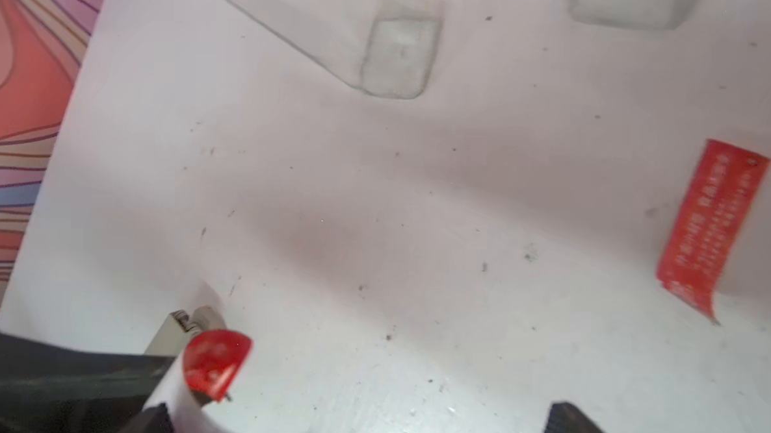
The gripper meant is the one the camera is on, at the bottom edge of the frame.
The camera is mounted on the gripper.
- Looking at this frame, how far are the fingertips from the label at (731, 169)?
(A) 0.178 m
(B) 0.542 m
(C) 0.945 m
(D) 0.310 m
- A
